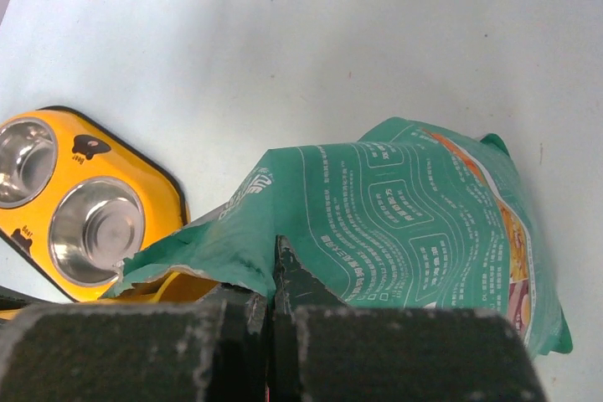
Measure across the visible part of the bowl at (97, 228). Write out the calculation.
Physical span: about 13.9 cm
Opposite edges: (59, 272), (131, 188)
Span in the image = sqrt((131 - 59)^2 + (272 - 188)^2) = 111 px
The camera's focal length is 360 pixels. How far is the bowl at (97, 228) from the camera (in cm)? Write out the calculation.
Distance from the camera = focal length * physical span / span in the image = 360 * 13.9 / 111 = 45.1 cm
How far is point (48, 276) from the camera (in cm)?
49.6
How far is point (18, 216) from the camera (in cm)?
48.1
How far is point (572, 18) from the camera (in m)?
0.43
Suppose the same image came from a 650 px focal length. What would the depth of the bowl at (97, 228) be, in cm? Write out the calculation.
Distance from the camera = focal length * physical span / span in the image = 650 * 13.9 / 111 = 81.4 cm
